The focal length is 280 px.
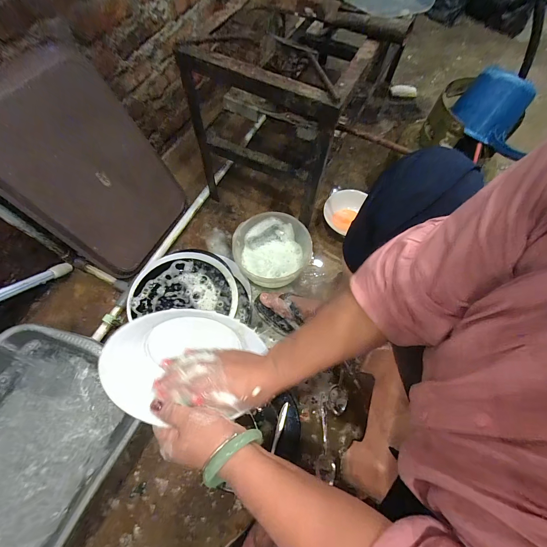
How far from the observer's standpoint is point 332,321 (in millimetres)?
342

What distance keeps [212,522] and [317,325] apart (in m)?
0.483

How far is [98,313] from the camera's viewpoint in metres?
0.696

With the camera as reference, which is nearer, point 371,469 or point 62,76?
point 371,469

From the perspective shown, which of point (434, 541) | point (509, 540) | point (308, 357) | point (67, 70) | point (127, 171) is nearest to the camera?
point (509, 540)

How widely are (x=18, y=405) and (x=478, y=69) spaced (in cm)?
173.1

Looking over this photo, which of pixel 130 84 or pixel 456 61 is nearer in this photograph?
pixel 130 84

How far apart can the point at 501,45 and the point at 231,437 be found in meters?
1.655

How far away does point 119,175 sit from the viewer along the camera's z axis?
66.1 cm

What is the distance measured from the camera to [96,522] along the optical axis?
1.720 ft

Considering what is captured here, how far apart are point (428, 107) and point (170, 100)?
3.022ft

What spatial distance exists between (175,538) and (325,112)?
80.5 cm

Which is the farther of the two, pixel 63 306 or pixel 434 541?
pixel 63 306

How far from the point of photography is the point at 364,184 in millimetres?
877

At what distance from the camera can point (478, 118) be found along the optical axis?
55.7 cm

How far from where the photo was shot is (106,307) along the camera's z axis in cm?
69.5

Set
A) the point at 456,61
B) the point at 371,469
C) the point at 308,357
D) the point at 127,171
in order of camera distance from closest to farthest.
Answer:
the point at 308,357
the point at 371,469
the point at 127,171
the point at 456,61

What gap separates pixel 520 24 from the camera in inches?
44.29

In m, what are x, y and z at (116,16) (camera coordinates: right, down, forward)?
(-0.337, -0.552, 0.593)

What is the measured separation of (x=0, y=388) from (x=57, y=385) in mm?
94

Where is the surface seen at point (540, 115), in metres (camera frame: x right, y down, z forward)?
(1.038, -0.614, 1.074)

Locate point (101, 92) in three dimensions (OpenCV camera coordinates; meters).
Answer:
(-0.357, -0.377, 0.574)

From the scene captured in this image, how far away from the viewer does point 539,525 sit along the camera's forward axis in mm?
142
